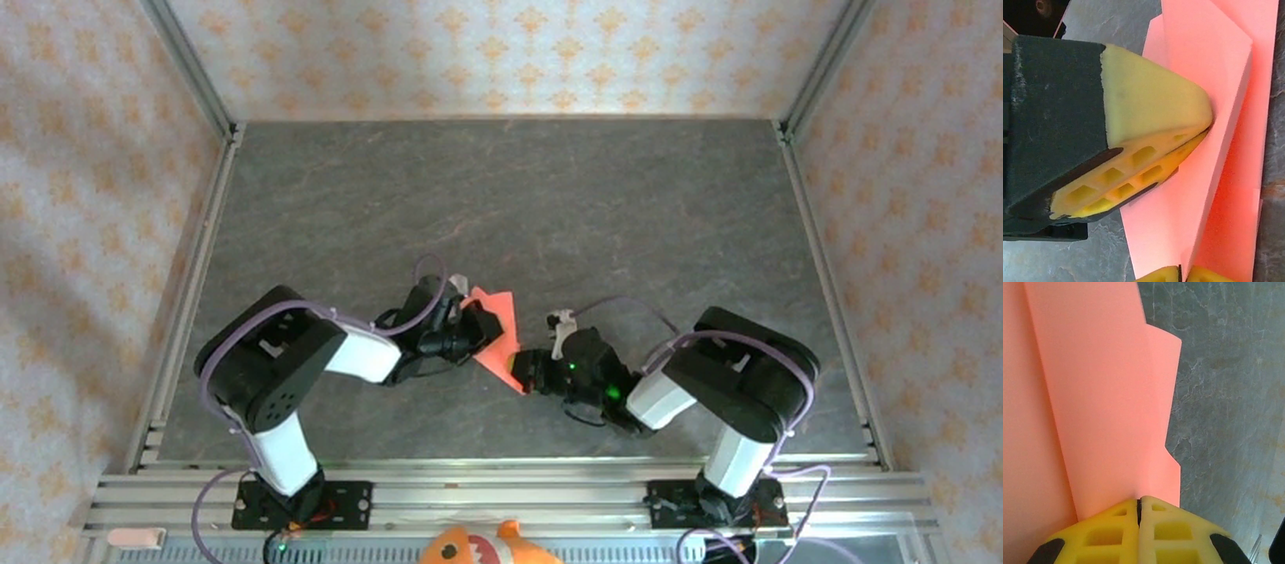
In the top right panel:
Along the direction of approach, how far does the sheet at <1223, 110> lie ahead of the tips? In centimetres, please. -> Close to 3.1 cm.
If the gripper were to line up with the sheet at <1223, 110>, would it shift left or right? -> Should be right.
